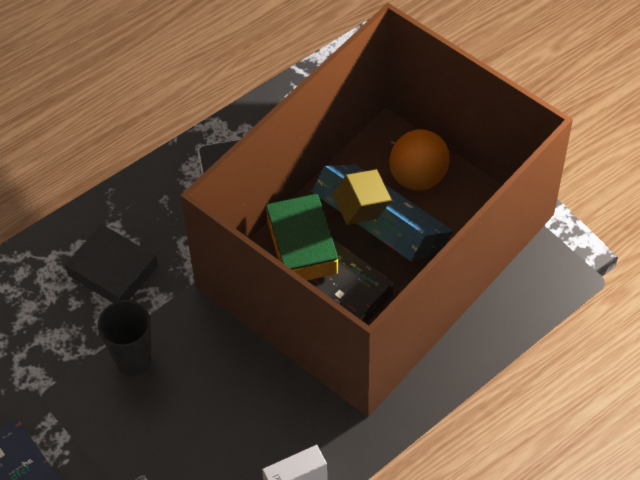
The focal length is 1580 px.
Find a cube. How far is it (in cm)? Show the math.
Position in the image: (361, 197)
Opposite edges: (339, 207), (384, 185)
Size in the image = √((384 - 339)² + (207 - 185)²) = 50 px
Actual size ≈ 6.5 cm
Distance = focal length · actual size / size in the image = 1580 · 6.5 / 50 = 205.4 cm
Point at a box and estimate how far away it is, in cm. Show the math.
Position in the image: (111, 265)
Opposite edges: (81, 247), (142, 284)
Size in the image = √((142 - 81)² + (284 - 247)²) = 71 px
Actual size ≈ 9.7 cm
Distance = focal length · actual size / size in the image = 1580 · 9.7 / 71 = 215.9 cm
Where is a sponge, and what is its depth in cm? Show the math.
Position in the image: (303, 237)
Opposite edges: (291, 199), (314, 278)
Size in the image = √((314 - 291)² + (278 - 199)²) = 82 px
Actual size ≈ 11.4 cm
Distance = focal length · actual size / size in the image = 1580 · 11.4 / 82 = 219.7 cm
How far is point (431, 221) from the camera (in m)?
2.111
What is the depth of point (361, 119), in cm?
222.4
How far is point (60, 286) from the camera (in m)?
2.122
